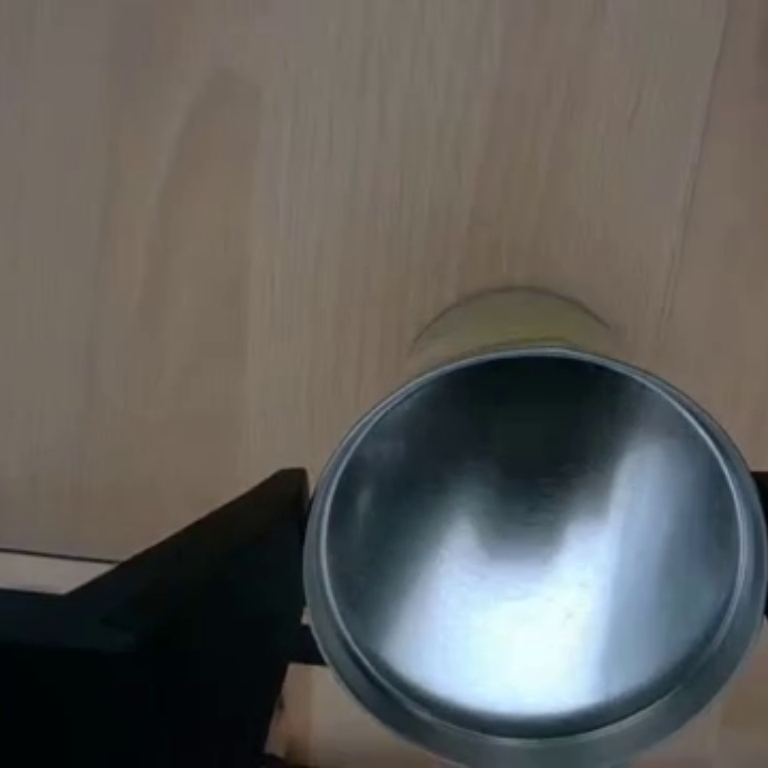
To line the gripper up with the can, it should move 0.1 cm to the left and 0.7 cm down.
